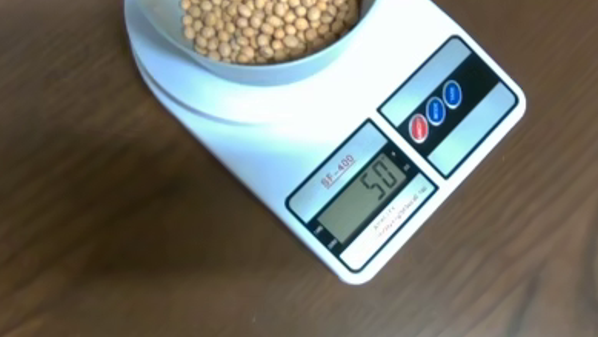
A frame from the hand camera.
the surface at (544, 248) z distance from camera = 0.27 metres
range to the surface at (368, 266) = 0.26 metres
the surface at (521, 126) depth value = 0.29 metres
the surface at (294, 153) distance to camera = 0.27 metres
